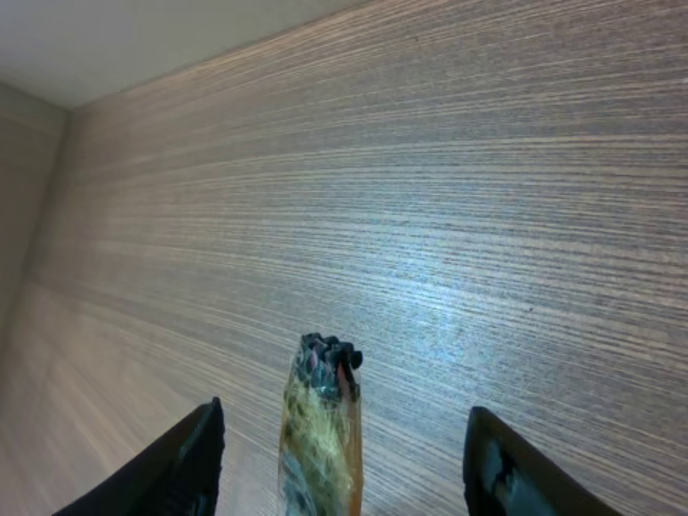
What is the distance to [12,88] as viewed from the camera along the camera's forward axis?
0.699 meters

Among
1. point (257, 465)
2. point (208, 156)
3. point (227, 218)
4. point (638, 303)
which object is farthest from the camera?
point (208, 156)

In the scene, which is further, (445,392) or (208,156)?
(208,156)

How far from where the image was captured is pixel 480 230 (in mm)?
204

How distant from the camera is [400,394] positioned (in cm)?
21.4

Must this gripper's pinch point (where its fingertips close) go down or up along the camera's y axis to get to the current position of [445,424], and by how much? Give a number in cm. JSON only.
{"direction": "down", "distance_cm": 3.6}

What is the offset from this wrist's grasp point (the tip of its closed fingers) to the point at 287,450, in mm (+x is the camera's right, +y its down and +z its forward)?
(-10, 1, -10)

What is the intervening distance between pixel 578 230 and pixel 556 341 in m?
0.043

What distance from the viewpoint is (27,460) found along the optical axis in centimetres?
53.6

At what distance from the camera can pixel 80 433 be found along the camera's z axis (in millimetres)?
451

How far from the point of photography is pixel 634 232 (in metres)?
0.163

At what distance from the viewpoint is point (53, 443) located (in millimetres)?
491

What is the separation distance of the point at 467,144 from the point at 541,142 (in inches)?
1.36

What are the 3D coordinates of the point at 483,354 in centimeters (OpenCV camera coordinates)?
(5.8, 4.0, 19.1)

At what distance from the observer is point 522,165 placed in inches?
7.74

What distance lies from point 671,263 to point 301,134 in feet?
0.731

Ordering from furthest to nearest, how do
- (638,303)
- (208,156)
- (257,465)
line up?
1. (208,156)
2. (257,465)
3. (638,303)

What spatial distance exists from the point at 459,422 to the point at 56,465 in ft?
1.541

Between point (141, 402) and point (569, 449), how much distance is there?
333 millimetres

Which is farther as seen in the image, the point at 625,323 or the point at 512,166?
the point at 512,166

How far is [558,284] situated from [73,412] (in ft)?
1.602

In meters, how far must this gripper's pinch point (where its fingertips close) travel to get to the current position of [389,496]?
0.135

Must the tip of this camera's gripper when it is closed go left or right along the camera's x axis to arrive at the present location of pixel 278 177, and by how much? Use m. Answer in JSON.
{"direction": "left", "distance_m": 0.044}

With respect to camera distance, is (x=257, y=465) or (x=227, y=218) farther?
(x=227, y=218)

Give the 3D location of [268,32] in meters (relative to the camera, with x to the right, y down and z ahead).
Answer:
(-0.058, -0.173, 0.355)

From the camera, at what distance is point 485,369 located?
0.189m

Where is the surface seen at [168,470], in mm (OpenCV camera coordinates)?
(-25, 31, 67)
